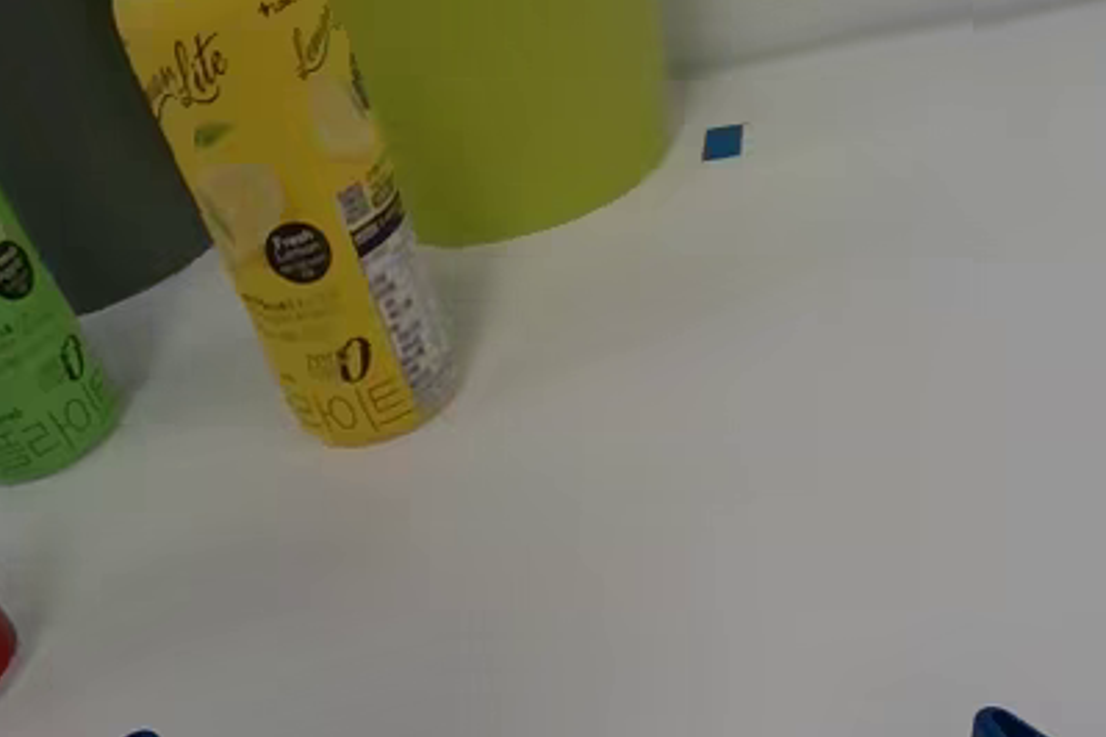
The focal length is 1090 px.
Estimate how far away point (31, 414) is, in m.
0.41
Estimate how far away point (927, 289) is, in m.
0.39
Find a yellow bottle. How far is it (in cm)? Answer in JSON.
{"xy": [239, 42], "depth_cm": 30.5}
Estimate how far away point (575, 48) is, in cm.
45.5
